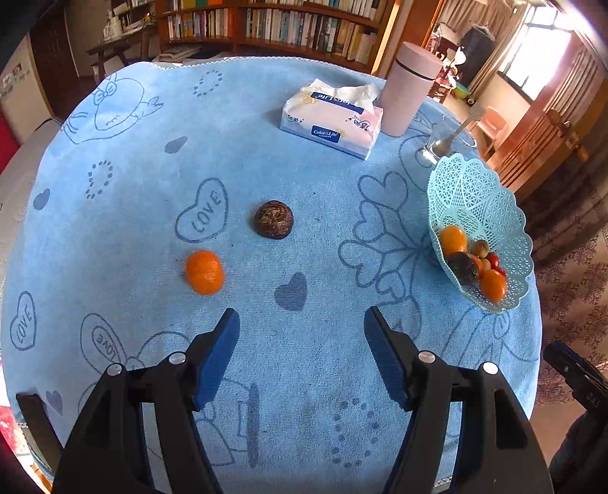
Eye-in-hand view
From the viewpoint of this photo, the dark wrinkled fruit at pixel x=463, y=266 is 202 mm away.
The span of the dark brown fruit at pixel x=273, y=220 from edge to edge is 38 mm.
Seen from the camera, the teal lattice basket lies at a depth of 283 mm.
